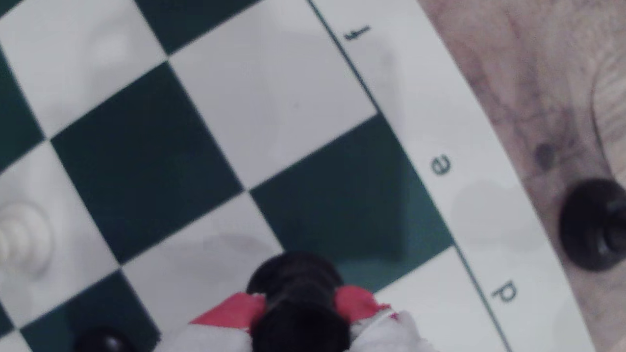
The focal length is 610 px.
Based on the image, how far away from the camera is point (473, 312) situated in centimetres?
14.6

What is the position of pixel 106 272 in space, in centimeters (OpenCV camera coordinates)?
(-5.1, 2.4, 14.3)

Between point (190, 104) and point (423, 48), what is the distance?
0.058m

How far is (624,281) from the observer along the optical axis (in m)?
0.148

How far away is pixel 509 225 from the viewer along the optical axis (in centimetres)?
14.6

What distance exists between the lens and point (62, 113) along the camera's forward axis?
0.142 meters

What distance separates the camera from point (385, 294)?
145 millimetres

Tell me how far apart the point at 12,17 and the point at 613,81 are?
0.544 feet

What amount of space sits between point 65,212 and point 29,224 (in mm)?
11

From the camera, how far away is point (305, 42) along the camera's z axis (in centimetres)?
14.3

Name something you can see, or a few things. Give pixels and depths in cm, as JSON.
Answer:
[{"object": "board", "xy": [440, 58], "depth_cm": 14.4}]

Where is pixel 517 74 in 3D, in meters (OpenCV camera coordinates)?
(0.053, -0.026, 0.145)

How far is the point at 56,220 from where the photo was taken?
142 millimetres

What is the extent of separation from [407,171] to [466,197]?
1.6 cm

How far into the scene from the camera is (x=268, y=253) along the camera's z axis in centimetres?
14.4
